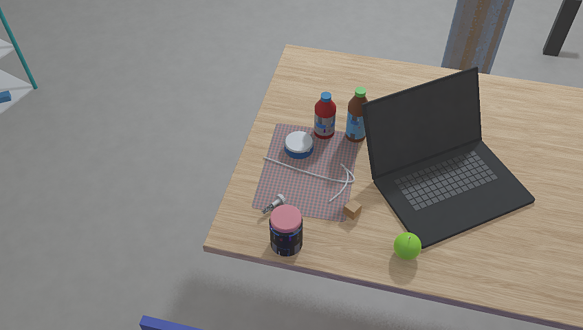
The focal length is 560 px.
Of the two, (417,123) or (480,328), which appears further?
(480,328)

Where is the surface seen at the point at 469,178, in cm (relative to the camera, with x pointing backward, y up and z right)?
(-153.3, -3.7, 48.7)

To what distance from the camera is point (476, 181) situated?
5.005ft

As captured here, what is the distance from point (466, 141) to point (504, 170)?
0.13m

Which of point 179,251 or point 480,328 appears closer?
point 480,328

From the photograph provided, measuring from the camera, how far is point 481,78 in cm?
181.8

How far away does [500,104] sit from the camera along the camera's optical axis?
1741mm

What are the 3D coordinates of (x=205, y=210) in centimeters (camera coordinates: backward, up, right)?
(-243.6, -19.5, -37.4)

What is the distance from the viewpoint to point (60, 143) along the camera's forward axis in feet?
8.85

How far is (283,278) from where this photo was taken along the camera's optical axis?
221.6 cm

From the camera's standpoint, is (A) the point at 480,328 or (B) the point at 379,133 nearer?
(B) the point at 379,133

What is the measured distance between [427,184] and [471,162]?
15.7 centimetres

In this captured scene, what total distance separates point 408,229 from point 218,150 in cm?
140.7

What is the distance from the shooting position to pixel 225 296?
2168 mm

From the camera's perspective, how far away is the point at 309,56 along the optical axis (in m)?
1.90

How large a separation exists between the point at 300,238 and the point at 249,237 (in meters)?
0.15

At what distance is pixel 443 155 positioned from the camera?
62.62 inches
